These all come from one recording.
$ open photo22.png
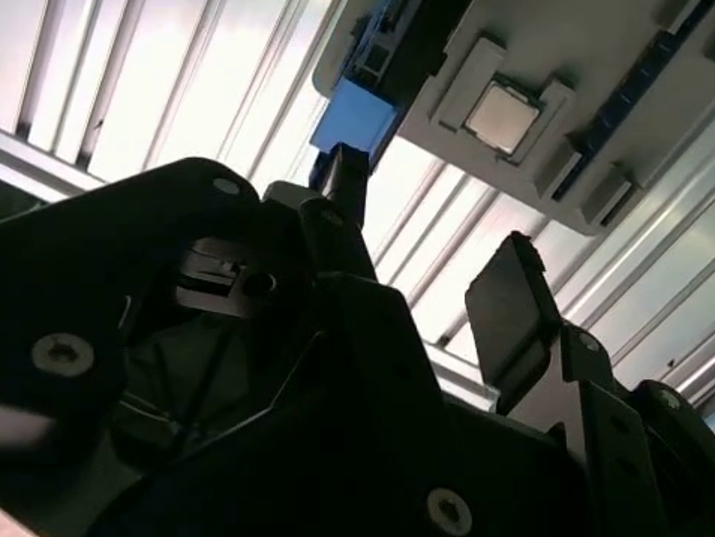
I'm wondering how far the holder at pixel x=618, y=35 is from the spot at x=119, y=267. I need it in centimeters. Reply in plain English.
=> As the crow flies, the spot at x=119, y=267 to the holder at pixel x=618, y=35 is 31.7 cm.
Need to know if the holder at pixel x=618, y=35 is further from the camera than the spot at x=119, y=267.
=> yes
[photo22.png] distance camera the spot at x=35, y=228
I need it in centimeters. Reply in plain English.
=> The spot at x=35, y=228 lies at roughly 8.1 cm from the camera.
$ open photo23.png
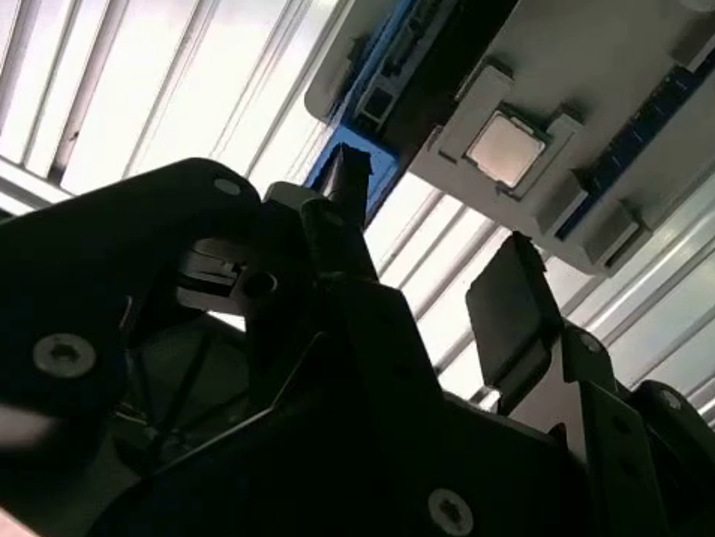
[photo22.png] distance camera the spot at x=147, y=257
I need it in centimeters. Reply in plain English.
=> Relative to the camera, the spot at x=147, y=257 sits at a depth of 8.5 cm.
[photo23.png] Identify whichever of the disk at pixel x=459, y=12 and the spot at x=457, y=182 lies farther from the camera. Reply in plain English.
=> Of the disk at pixel x=459, y=12 and the spot at x=457, y=182, the one with the larger depth is the spot at x=457, y=182.
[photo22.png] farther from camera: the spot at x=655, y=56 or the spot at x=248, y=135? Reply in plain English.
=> Depth comparison of the spot at x=655, y=56 and the spot at x=248, y=135: the farther is the spot at x=248, y=135.
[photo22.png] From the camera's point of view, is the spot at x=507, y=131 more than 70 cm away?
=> no
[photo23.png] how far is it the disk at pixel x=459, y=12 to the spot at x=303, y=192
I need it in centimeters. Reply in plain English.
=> The distance separating the disk at pixel x=459, y=12 and the spot at x=303, y=192 is roughly 7.1 cm.
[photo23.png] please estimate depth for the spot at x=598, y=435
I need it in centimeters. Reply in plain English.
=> The spot at x=598, y=435 lies at roughly 8.6 cm from the camera.
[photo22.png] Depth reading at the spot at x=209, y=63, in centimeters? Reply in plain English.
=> Relative to the camera, the spot at x=209, y=63 sits at a depth of 35.5 cm.
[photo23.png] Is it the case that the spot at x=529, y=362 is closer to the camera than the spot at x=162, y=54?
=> yes
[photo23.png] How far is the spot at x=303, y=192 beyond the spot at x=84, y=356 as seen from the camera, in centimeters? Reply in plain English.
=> The difference in camera distance, the spot at x=303, y=192 minus the spot at x=84, y=356, is 5.6 cm.
